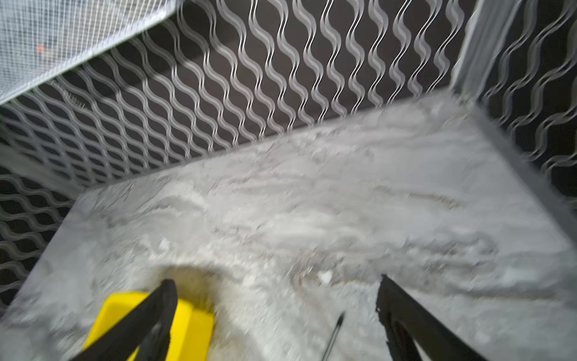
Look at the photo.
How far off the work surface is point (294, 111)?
Roughly 2.8 cm
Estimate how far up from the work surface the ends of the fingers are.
Roughly 24.0 cm
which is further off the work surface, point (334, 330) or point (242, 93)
Point (242, 93)
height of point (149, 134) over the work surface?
Roughly 8.8 cm
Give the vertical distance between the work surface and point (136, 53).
Roughly 25.2 cm
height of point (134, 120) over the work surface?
Roughly 13.5 cm
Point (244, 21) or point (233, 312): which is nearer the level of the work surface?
Point (233, 312)
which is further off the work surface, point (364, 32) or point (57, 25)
Point (57, 25)
